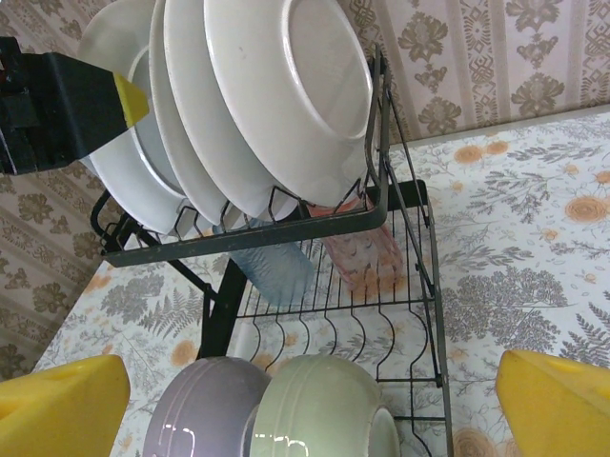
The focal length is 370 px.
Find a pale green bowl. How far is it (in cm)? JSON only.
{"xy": [320, 409], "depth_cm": 26.2}
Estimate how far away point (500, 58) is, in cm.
52.7
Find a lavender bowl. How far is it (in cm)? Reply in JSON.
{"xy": [204, 413], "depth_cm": 30.0}
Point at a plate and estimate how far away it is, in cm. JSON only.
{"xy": [289, 61], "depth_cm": 22.9}
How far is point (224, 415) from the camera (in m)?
0.303
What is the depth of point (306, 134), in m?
0.241
